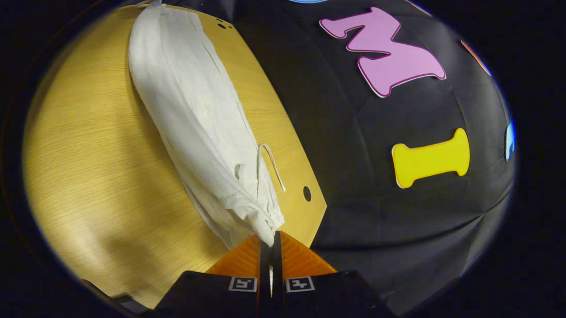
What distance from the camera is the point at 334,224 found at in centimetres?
69.2

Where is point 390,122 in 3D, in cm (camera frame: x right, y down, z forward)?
(36.8, -13.9, 46.4)

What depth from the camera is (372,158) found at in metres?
0.543

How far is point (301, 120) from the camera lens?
64.8 centimetres

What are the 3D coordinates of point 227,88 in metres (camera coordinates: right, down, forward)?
(-0.134, -0.199, 0.359)

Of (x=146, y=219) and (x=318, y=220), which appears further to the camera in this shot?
(x=318, y=220)

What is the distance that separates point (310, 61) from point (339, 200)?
2.159 feet

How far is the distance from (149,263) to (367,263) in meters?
0.767

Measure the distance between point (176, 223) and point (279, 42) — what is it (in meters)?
0.788

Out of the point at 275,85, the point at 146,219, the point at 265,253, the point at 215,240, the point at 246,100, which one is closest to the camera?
the point at 265,253

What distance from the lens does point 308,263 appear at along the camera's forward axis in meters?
0.081

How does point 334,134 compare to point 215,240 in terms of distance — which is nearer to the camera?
point 215,240

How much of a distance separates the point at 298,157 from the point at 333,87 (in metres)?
0.324

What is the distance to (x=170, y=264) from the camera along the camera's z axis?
12.7 centimetres

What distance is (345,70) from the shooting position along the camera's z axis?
478mm

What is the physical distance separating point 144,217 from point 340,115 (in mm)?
620

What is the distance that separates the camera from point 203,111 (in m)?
0.269

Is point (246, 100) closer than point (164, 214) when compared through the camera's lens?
No

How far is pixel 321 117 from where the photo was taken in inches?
23.60

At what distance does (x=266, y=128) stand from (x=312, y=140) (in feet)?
0.807

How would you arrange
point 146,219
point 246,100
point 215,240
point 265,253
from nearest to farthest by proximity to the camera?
point 265,253, point 146,219, point 215,240, point 246,100

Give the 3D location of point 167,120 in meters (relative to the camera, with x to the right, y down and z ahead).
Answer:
(-0.125, -0.049, 0.145)

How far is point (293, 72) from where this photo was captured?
58.7 cm
